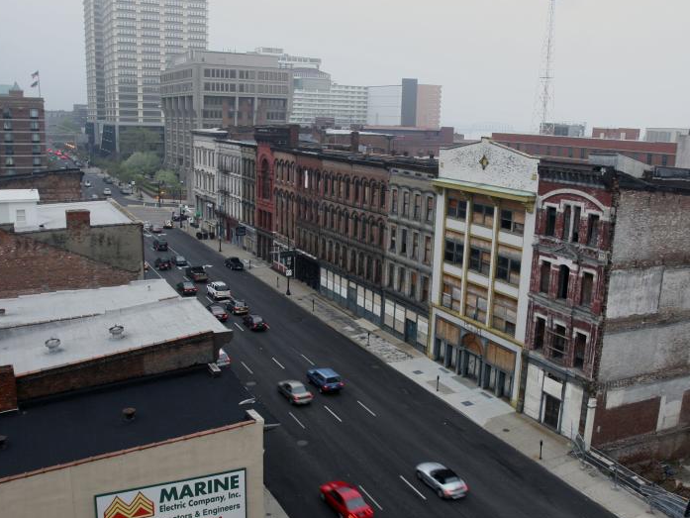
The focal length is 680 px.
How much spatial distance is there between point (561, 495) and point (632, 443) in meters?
8.52

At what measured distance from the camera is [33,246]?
43.2 meters

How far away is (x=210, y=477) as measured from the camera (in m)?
24.9

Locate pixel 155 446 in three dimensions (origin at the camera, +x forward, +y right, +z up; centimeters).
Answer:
(2379, -661, -656)

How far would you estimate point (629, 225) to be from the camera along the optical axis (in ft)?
128

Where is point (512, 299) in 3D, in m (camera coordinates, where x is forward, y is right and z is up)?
(47.11, 11.74, -2.85)

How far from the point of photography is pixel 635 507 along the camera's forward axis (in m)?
35.1

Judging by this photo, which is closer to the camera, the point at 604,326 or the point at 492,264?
the point at 604,326

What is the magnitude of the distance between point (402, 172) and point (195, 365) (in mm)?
32906

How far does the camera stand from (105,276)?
46181mm

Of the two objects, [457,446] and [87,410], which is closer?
[87,410]

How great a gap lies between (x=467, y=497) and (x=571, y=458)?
8524 millimetres

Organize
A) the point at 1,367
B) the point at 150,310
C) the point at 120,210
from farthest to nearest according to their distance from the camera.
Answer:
the point at 120,210
the point at 150,310
the point at 1,367

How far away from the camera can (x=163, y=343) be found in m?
31.2

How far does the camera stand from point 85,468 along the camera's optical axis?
2294 centimetres

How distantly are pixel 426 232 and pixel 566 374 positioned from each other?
63.1 feet

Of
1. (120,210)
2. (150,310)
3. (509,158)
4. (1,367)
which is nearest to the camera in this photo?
(1,367)

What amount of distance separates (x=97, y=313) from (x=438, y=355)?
28468mm

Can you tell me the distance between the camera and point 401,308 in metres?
61.1

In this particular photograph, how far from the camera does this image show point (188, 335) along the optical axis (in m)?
31.7

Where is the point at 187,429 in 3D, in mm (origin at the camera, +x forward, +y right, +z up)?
(25871, -5991, -6496)

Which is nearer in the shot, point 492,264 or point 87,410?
point 87,410

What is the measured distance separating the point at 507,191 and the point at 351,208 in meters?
24.8
